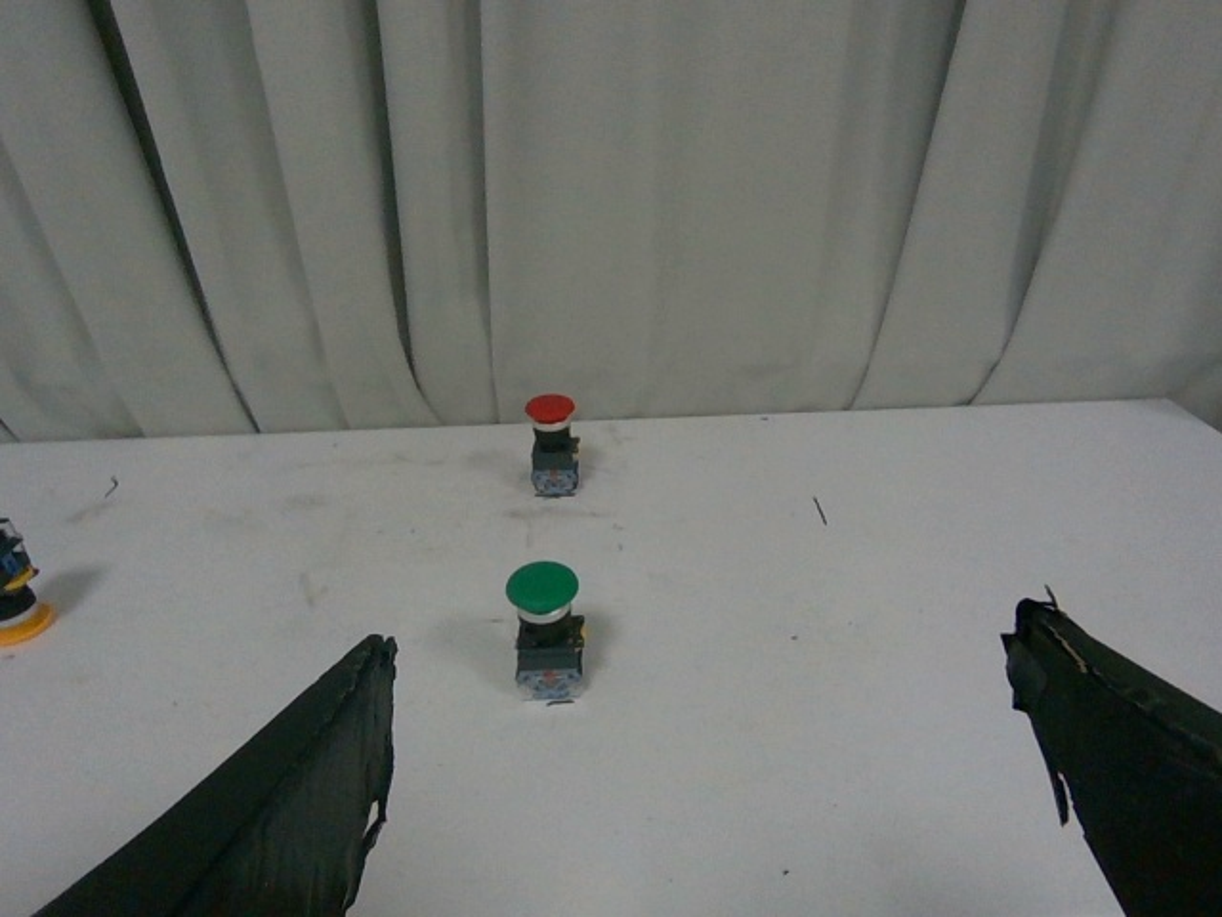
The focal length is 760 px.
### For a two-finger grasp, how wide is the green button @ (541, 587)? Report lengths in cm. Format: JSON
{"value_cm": 3.7}

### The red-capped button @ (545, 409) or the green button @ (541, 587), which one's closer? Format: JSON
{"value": "green button"}

